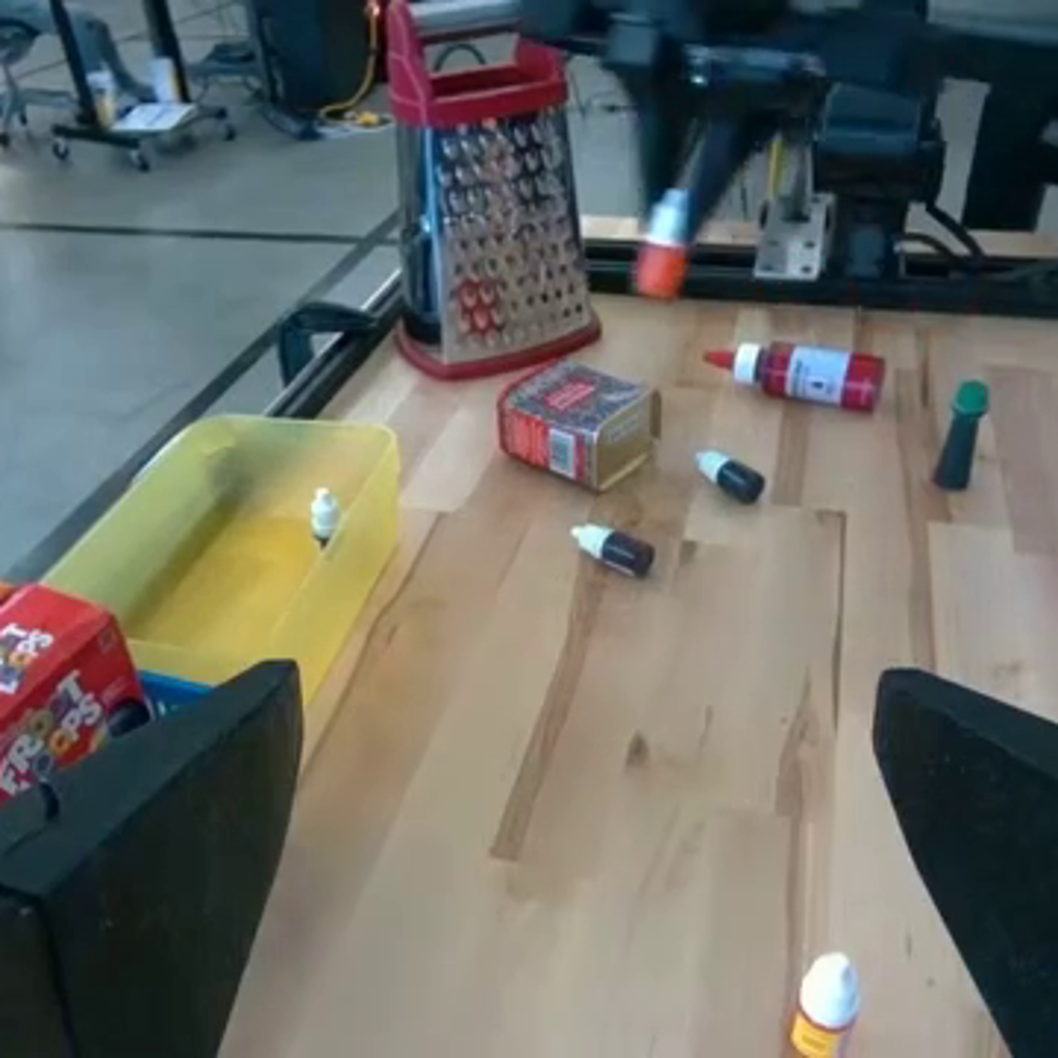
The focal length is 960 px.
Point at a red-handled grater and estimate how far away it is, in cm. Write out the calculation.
Position in the image: (501, 312)
Edges: (404, 190), (571, 184)
Span in the image = sqrt((571 - 404)^2 + (190 - 184)^2) = 167 px
Physical span ≈ 10.3 cm
Depth = focal length * physical span / span in the image = 960 * 10.3 / 167 = 59.2 cm
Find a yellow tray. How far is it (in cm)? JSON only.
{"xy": [198, 559], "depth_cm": 49.0}
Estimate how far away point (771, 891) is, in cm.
33.1
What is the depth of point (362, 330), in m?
0.642
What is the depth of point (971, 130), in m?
0.732
